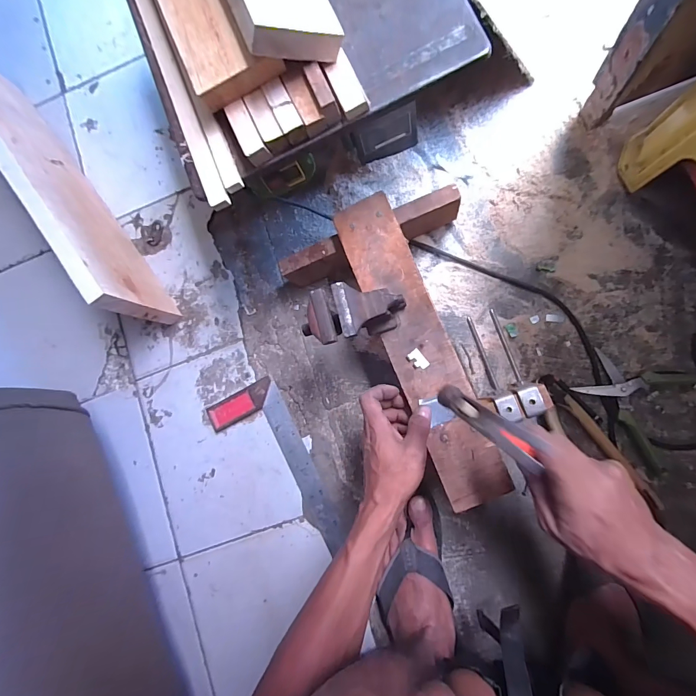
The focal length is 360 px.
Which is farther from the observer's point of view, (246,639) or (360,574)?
(246,639)

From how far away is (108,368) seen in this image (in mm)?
662

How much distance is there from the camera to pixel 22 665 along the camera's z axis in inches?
16.24

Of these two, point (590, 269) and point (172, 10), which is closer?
point (172, 10)

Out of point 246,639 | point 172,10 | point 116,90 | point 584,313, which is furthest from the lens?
point 116,90

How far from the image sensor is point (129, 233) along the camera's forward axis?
0.669m

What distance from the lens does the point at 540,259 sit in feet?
1.699

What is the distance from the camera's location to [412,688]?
0.266m

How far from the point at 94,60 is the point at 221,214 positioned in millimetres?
433

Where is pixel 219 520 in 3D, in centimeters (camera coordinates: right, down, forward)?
(-20.1, 27.3, 60.1)

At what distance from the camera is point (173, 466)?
2.032 feet

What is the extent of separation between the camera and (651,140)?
45.0 cm

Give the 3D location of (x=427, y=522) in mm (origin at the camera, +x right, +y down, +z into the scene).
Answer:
(117, 248, 515)

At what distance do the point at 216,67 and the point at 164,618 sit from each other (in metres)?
0.746

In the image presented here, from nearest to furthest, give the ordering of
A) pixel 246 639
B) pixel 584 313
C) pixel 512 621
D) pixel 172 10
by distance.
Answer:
pixel 172 10 → pixel 512 621 → pixel 584 313 → pixel 246 639

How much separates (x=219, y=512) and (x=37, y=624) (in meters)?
0.219

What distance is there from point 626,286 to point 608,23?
1.343 feet

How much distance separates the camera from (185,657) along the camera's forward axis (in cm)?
58.3

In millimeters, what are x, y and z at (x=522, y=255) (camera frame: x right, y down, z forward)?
(271, -145, 522)

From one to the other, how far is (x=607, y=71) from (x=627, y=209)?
7.36 inches

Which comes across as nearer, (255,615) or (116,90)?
(255,615)

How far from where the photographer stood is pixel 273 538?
1.895 feet

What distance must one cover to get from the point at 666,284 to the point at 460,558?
498 millimetres
